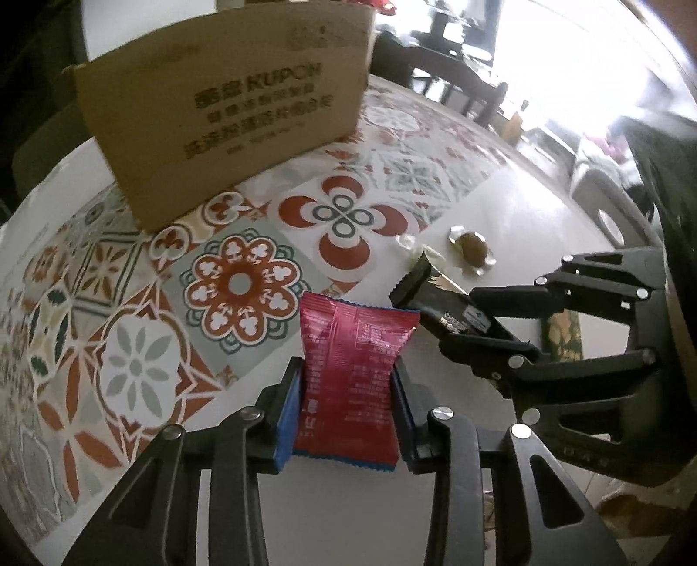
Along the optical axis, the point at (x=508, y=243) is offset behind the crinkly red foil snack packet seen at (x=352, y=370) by ten centimetres.
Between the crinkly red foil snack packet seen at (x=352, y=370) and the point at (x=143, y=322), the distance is fourteen centimetres.
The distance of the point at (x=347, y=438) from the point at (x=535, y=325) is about sixteen centimetres.
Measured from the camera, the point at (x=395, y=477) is twelve centimetres away.
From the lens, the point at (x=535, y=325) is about seventeen centimetres away.
